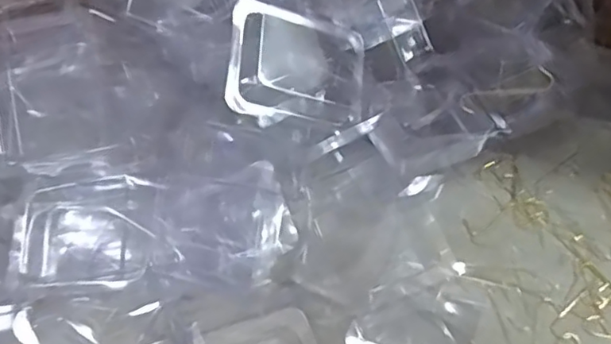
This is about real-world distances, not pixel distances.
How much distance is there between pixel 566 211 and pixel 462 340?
0.139m

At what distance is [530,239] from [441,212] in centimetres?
6.2

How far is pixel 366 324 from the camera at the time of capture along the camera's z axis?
1.172 feet

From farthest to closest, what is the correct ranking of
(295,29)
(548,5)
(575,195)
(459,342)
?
(548,5) > (575,195) > (295,29) > (459,342)

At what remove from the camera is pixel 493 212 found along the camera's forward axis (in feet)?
1.394

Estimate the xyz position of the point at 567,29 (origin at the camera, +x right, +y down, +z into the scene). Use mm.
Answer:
(225, -122, 511)

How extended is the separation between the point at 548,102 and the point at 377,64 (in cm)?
16.3

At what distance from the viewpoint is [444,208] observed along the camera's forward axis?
0.425 m

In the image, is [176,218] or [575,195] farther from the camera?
[575,195]

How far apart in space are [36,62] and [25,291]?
0.156 metres

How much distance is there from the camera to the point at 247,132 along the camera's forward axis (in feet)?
1.327

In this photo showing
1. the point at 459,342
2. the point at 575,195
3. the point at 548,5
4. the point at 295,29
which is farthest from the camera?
the point at 548,5

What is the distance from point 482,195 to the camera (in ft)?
1.433

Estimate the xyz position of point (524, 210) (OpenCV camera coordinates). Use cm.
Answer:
(15.7, 2.8, 42.4)

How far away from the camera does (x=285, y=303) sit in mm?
367

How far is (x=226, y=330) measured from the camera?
0.354 metres

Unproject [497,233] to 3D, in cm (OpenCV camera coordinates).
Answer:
(13.4, 4.3, 41.0)

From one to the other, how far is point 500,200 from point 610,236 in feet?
0.251

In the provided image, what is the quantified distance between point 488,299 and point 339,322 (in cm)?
9.5

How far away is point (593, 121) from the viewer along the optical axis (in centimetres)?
48.9

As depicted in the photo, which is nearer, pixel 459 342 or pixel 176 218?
pixel 459 342

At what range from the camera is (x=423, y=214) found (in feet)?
1.379

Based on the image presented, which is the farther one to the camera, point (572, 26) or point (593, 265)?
point (572, 26)
